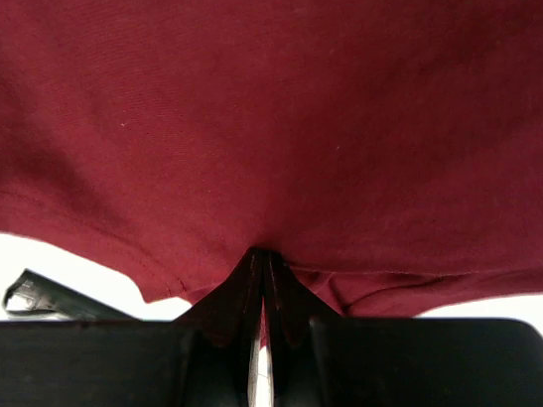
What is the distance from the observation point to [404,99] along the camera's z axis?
8.1 centimetres

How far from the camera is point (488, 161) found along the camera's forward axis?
0.087 m

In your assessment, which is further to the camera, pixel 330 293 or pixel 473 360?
pixel 330 293

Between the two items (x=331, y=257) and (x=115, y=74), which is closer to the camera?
(x=115, y=74)

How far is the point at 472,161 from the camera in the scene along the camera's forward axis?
0.088 m

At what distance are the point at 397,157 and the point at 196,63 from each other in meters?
0.051

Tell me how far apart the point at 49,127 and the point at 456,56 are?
0.109 metres

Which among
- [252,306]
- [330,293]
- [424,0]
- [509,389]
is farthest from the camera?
[330,293]

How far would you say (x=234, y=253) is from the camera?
144 millimetres

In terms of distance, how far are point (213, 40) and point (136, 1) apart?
1.7 cm

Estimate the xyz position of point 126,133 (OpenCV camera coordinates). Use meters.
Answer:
(-0.041, -0.020, 0.109)

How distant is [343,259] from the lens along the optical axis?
12.6cm

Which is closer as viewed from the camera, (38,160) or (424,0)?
(424,0)

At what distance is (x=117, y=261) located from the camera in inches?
6.25

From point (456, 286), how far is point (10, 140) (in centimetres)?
15.1

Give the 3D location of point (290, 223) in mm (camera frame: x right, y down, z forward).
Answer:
(6, 6, 123)

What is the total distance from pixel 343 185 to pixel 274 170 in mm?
19

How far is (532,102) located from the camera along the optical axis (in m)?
0.075

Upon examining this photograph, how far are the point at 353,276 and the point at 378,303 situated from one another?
1.9cm

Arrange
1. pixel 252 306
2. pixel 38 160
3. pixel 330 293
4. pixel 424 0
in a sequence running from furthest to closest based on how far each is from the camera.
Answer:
pixel 330 293 > pixel 38 160 > pixel 252 306 > pixel 424 0

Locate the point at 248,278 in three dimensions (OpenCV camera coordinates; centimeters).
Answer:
(-0.6, 2.1, 10.8)

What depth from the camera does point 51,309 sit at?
0.962 feet

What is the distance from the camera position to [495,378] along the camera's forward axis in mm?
31
